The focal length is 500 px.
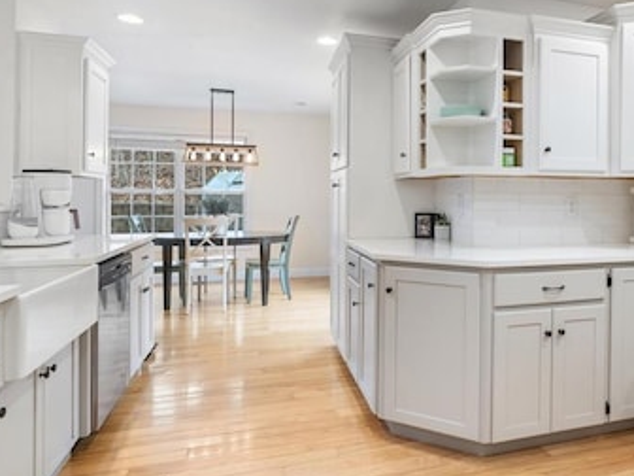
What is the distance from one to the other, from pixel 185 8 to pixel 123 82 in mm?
2752

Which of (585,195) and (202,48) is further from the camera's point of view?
(202,48)

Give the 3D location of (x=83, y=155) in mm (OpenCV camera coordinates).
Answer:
(-1387, -534, 3493)

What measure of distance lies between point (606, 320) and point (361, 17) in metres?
2.54

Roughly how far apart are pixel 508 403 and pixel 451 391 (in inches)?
10.6

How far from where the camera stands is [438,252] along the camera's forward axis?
262cm

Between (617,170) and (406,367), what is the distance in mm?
1603

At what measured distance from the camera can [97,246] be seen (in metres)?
3.15

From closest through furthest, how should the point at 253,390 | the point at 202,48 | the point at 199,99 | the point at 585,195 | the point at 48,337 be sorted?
the point at 48,337
the point at 585,195
the point at 253,390
the point at 202,48
the point at 199,99

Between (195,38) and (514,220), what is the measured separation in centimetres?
293

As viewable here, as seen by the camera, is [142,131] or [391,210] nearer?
[391,210]

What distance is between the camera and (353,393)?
3.23 meters

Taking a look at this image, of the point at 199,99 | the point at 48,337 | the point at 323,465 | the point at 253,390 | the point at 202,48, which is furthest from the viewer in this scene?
the point at 199,99

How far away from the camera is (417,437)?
8.37ft

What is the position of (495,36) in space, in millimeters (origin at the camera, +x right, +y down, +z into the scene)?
(971, -1099, 2504)

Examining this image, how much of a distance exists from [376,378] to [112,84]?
16.2 ft

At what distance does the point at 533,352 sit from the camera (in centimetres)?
226

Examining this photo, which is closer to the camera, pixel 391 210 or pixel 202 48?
pixel 391 210

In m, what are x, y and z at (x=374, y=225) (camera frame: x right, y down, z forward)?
(0.42, -0.09, 3.42)

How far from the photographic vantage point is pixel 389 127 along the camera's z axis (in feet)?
11.1

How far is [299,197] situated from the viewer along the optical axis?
7706 millimetres

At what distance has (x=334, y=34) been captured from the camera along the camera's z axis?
3868 millimetres

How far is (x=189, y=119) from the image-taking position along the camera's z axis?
24.7 ft
